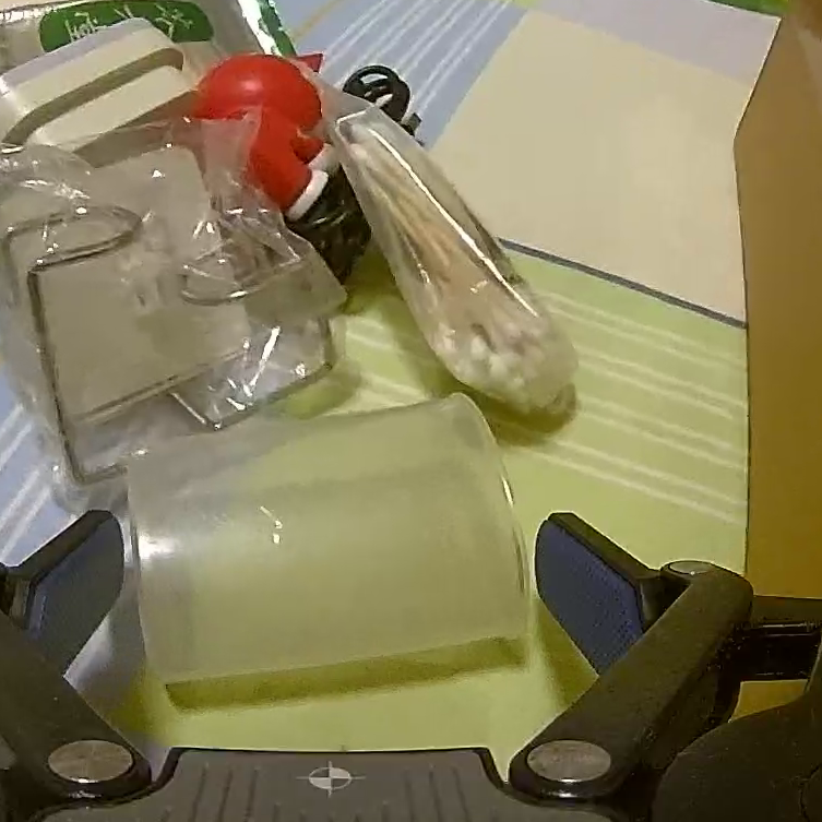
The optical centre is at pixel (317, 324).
Tell me the x, y and z of the frosted cup as seen from the camera, in centimeters, with x right, y down, z forward.
(0.3, 3.4, 13.3)
